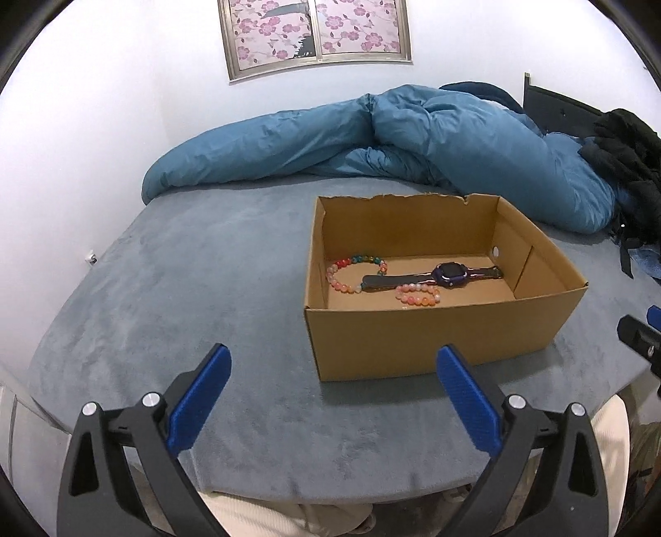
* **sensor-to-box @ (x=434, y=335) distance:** 0.199 metres
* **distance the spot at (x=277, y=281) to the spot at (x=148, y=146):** 1.902 metres
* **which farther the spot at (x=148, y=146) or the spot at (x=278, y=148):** The spot at (x=148, y=146)
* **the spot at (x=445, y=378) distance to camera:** 0.099 metres
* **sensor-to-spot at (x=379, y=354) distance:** 0.217 metres
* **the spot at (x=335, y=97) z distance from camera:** 1.519 metres
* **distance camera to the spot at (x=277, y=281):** 0.380 metres
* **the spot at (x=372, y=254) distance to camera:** 0.401 metres
